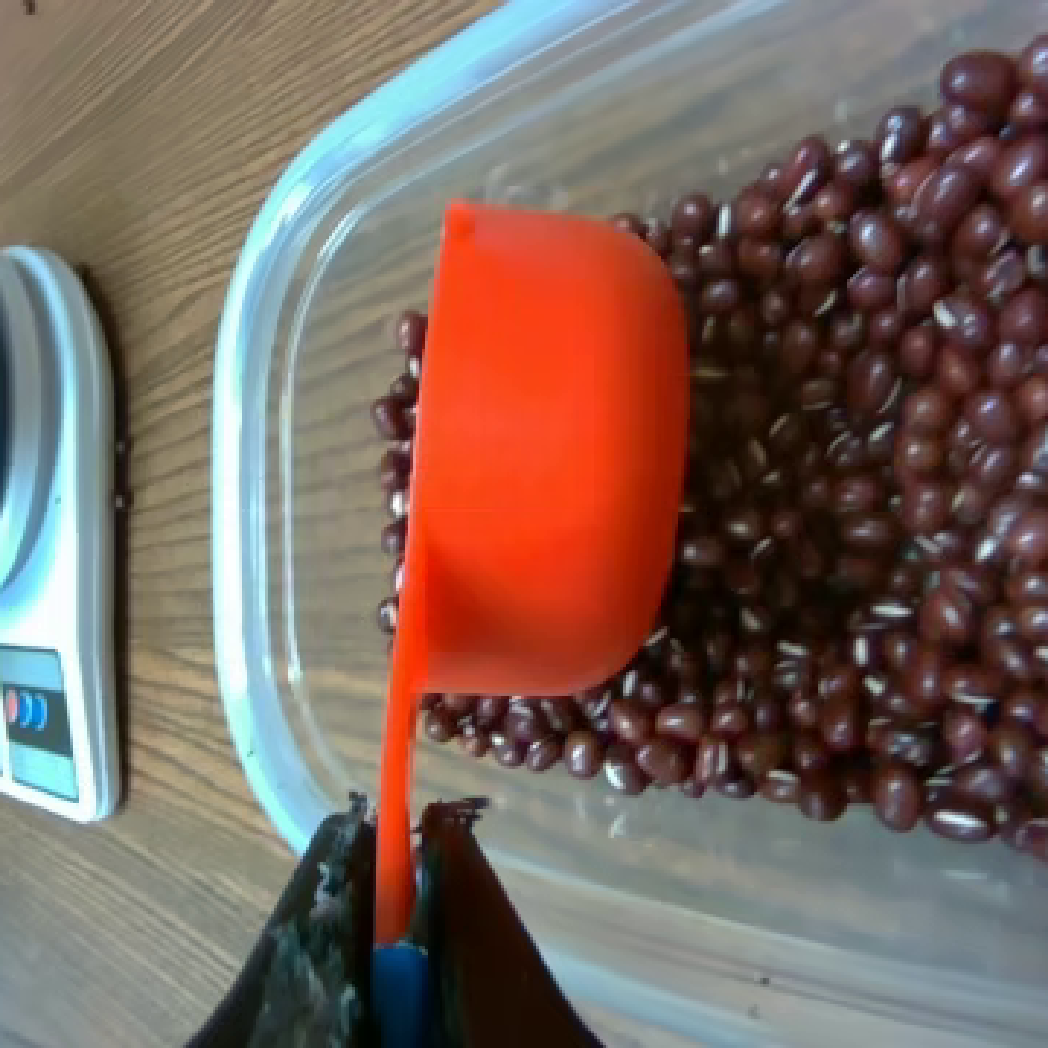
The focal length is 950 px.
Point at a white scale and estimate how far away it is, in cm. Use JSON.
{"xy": [24, 641], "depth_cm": 35.4}
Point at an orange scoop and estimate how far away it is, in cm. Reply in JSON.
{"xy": [554, 362], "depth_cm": 10.1}
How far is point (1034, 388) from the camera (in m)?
0.115
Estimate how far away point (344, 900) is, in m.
0.072
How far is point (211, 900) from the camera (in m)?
0.294
